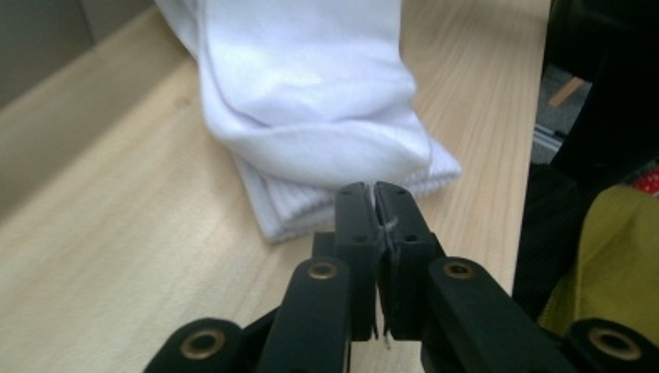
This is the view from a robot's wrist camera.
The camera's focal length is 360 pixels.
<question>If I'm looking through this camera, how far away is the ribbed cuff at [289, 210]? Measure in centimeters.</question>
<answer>10.3</answer>
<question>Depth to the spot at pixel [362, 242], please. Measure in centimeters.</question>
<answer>7.6</answer>
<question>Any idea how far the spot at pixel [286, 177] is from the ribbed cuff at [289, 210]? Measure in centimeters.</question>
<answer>1.1</answer>
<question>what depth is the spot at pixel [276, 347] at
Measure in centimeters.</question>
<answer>5.2</answer>
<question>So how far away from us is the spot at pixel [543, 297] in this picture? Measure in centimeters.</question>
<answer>19.2</answer>
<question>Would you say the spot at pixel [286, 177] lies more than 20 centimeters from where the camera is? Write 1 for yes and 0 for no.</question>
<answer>0</answer>
